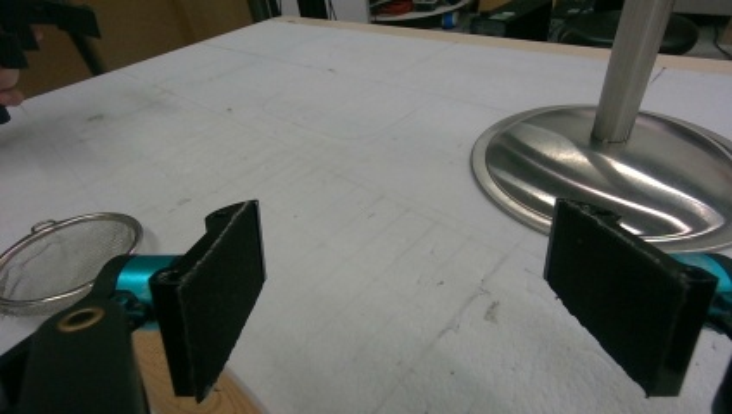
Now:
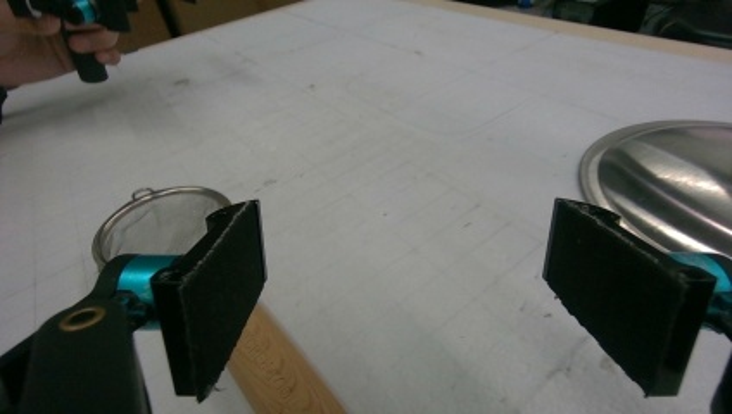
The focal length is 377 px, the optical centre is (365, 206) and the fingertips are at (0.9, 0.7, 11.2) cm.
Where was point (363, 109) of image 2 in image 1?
[277, 125]
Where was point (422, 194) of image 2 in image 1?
[330, 194]
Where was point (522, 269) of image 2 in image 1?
[419, 247]
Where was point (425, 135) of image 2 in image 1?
[335, 142]
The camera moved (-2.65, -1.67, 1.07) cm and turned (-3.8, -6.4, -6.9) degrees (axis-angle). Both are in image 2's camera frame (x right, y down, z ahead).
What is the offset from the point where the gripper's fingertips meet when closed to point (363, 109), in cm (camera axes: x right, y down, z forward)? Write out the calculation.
Same point in image 1: (277, 125)
Lens distortion: small
Corrected for the turn = (277, 125) rotated by (3.8, 6.4, 6.9) degrees = (331, 93)
Disparity in x = 331 − 363 = -32 px
Pixels from centre = 331 − 365 = -34 px
Depth = (focal length × move right − pixels from centre × move ahead) / disparity = (377 × (-2.65) − (-34) × 1.07) / (-32) = (-999.05 − (-36.38)) / (-32) = -962.67 / (-32) = 30.1 cm
Right of the camera = (x − centre x) × depth / focal length = (363 − 365) × 30.1 / 377 = -0.2 cm
Down from the camera = (y − centre y) × depth / focal length = (109 − 206) × 30.1 / 377 = -7.7 cm
From the fingertips = (right, down, depth) − fingertips = (-0.2, -7.7, 30.1) − (0.9, 0.7, 11.2) = (-1.1, -8.4, 18.9) cm
Between the fingers? no
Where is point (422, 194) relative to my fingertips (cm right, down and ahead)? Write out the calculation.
Same point in image 1: (330, 194)
Lens distortion: small
Corrected for the turn = (330, 194) rotated by (3.8, 6.4, 6.9) degrees = (375, 167)
Disparity in x = 375 − 422 = -47 px
Pixels from centre = 375 − 365 = 10 px
Depth = (focal length × move right − pixels from centre × move ahead) / disparity = (377 × (-2.65) − 10 × 1.07) / (-47) = (-999.05 − 10.7) / (-47) = -1009.75 / (-47) = 21.5 cm
Right of the camera = (x − centre x) × depth / focal length = (422 − 365) × 21.5 / 377 = 3.3 cm
Down from the camera = (y − centre y) × depth / focal length = (194 − 206) × 21.5 / 377 = -0.7 cm
From the fingertips = (right, down, depth) − fingertips = (3.3, -0.7, 21.5) − (0.9, 0.7, 11.2) = (2.4, -1.4, 10.3) cm
Between the fingers? no
